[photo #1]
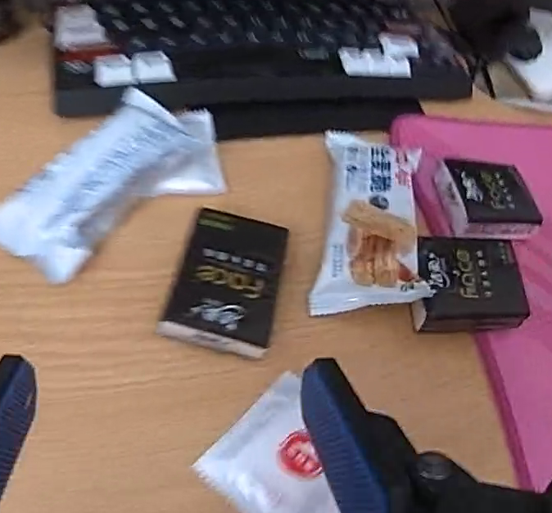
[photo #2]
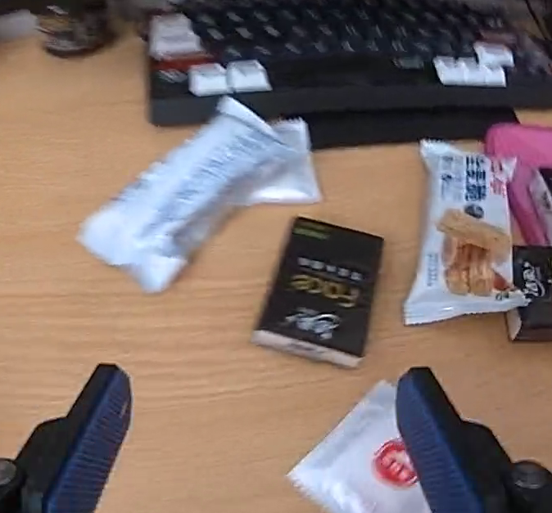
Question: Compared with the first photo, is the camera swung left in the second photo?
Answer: yes

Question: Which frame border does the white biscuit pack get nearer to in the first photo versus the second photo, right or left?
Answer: left

